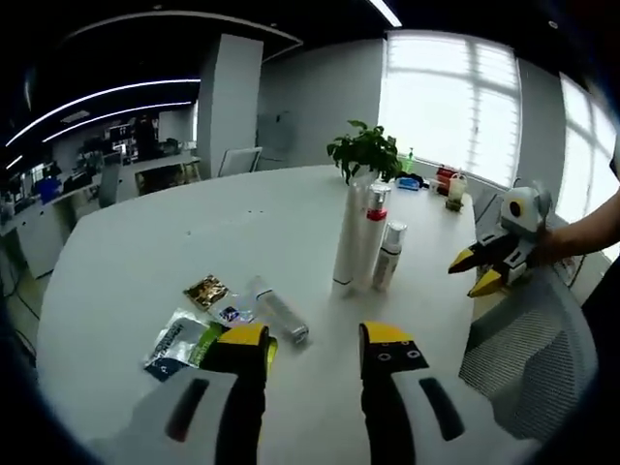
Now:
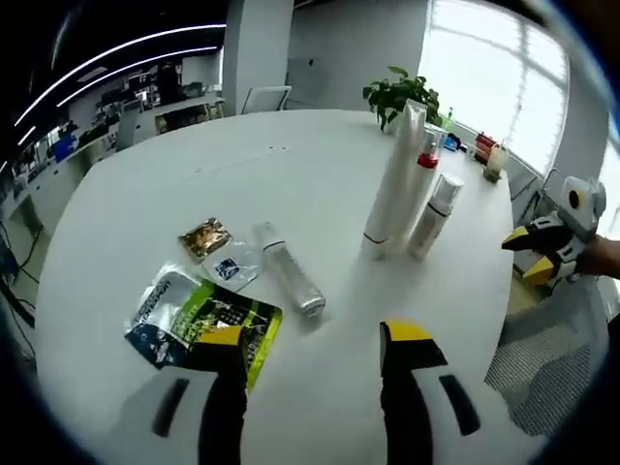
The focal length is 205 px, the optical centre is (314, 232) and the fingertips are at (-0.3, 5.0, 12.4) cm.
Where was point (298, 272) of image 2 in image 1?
[286, 311]
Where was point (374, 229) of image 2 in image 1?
[340, 273]
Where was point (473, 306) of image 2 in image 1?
[434, 320]
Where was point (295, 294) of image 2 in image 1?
[286, 323]
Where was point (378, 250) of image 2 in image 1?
[346, 289]
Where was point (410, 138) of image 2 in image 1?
[357, 203]
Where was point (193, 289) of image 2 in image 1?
[203, 330]
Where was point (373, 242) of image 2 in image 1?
[341, 284]
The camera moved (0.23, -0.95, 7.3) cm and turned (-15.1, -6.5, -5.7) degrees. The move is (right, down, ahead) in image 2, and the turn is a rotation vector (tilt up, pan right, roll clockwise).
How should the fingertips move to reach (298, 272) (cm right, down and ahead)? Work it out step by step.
Match in image 1: (286, 311)
Lens distortion: too large to triangulate
Depth: about 19.4 cm
Right of the camera = (x - centre x) * depth / focal length = (298 - 314) * 19.4 / 205 = -1.5 cm
Down from the camera = (y - centre y) * depth / focal length = (272 - 232) * 19.4 / 205 = 3.8 cm
From the fingertips = (right, down, depth) - fingertips = (-1.5, 3.8, 19.4) - (-0.3, 5.0, 12.4) = (-1.2, -1.2, 7.0) cm
Would closing now pinch that exact spot? no
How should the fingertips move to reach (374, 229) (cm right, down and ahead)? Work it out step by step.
Match in image 1: (340, 273)
Lens distortion: too large to triangulate
Depth: about 22.1 cm
Right of the camera: about 6.7 cm
Down from the camera: about -0.3 cm
From the fingertips = (right, down, depth) - fingertips = (6.7, -0.3, 22.1) - (-0.3, 5.0, 12.4) = (7.0, -5.3, 9.7) cm
Would closing now pinch that exact spot? no
